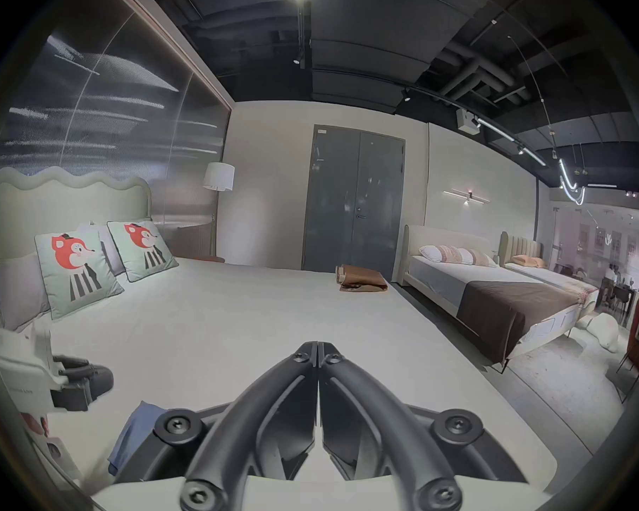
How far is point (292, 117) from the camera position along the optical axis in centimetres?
260.9

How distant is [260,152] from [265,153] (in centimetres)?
6.8

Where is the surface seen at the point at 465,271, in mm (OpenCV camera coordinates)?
(1669, 182, 1906)

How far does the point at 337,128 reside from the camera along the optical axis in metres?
2.659

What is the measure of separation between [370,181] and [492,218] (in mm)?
2633

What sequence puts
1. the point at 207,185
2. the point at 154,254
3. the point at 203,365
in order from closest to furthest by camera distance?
the point at 203,365
the point at 154,254
the point at 207,185

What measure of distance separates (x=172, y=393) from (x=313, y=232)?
9.020 ft

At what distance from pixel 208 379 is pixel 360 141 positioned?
10.554 feet

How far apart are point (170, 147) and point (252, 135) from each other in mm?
1449

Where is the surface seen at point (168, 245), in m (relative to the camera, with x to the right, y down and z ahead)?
(-1.604, -0.112, 1.740)

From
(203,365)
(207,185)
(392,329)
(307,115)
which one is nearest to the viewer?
(203,365)

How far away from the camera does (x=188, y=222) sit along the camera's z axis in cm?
209.4

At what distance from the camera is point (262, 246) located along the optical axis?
2.943 m

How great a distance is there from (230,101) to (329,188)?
217.6 cm

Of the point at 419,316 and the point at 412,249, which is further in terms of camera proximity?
the point at 412,249

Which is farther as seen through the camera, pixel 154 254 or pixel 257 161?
pixel 257 161

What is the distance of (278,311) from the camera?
0.756m

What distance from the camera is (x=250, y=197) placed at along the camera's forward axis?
280.7 centimetres

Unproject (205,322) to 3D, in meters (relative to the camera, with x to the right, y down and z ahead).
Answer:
(-0.389, 0.229, 0.589)

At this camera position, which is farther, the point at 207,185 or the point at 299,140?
the point at 299,140

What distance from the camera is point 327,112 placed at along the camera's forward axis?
8.540ft

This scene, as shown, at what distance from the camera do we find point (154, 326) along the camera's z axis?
19.13 inches

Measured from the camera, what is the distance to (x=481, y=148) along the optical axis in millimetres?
2660
